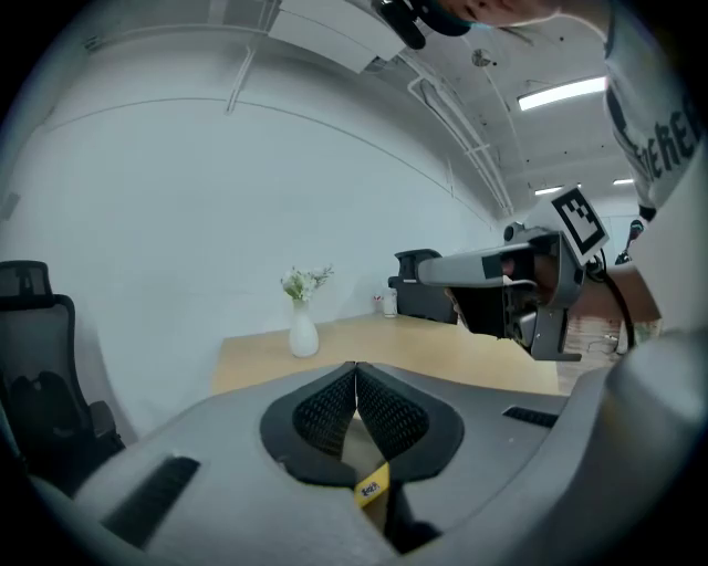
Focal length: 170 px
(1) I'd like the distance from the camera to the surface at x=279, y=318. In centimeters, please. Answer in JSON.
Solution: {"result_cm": 83.2}
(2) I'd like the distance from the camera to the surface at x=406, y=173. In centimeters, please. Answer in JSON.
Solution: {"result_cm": 144.1}
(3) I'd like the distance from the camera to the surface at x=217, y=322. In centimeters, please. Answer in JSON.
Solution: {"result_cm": 65.9}
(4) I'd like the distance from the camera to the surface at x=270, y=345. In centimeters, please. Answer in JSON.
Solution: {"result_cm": 63.1}
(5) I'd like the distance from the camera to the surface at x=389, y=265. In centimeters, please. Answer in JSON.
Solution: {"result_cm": 128.0}
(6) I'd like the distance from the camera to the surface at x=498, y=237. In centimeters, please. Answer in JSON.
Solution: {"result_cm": 347.6}
